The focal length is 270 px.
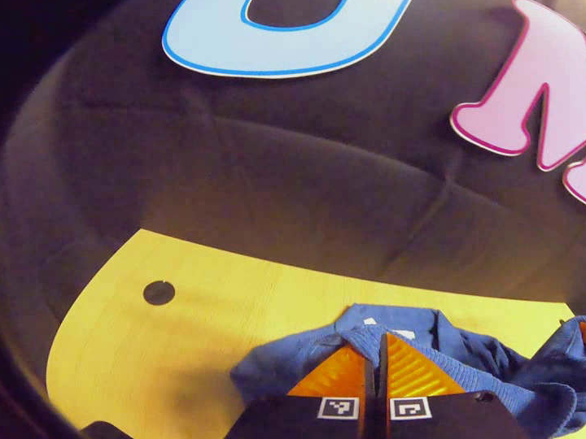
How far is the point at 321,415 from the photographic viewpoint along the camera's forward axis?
0.191ft

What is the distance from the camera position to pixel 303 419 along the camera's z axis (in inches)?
2.27

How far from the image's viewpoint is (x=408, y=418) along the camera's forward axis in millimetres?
49

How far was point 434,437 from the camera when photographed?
0.122ft

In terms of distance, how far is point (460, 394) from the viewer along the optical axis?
0.052 meters

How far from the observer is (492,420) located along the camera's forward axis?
0.113 ft

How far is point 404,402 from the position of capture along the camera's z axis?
57mm

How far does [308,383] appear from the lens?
0.279ft
